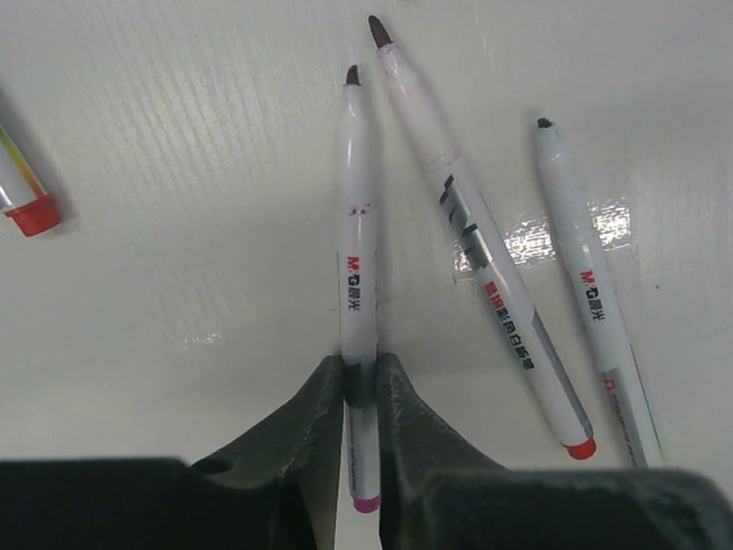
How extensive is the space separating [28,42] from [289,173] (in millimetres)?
64

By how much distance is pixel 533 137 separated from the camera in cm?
12.0

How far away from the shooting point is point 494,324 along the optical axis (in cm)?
14.1

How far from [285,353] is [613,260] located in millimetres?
94

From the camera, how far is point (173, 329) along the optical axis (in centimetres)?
14.7

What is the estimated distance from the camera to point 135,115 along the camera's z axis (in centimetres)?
12.3

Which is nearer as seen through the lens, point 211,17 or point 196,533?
point 196,533

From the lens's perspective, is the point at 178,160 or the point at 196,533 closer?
the point at 196,533

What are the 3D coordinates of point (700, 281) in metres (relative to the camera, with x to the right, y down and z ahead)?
(0.091, 0.002, 0.133)

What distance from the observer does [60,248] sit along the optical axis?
0.454 feet

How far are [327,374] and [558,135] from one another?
7.8 cm

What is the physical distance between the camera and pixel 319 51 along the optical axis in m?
0.115

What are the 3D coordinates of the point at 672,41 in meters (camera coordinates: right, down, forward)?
(0.069, -0.052, 0.110)

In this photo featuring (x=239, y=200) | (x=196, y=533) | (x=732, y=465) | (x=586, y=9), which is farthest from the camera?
(x=732, y=465)

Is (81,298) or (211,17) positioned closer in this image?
(211,17)

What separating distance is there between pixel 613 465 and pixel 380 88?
137mm

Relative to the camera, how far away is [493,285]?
0.423 ft

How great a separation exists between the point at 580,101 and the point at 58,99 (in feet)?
0.404

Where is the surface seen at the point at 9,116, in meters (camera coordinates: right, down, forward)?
(-0.085, -0.038, 0.125)

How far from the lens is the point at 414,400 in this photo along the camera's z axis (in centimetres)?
10.5

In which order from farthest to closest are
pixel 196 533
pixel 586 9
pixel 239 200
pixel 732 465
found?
pixel 732 465
pixel 239 200
pixel 586 9
pixel 196 533

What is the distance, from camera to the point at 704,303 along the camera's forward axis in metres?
0.135

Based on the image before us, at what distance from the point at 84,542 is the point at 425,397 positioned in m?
0.127
